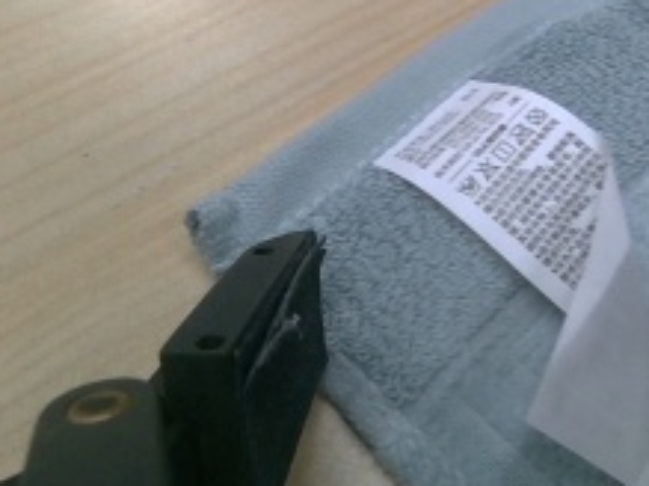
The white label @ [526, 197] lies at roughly 12.6 centimetres from the camera.
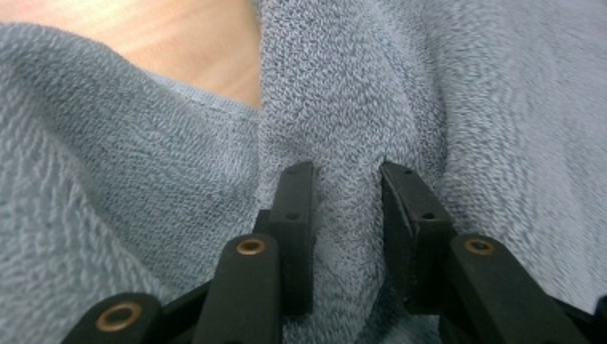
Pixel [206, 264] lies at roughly 9.6 centimetres from the camera.
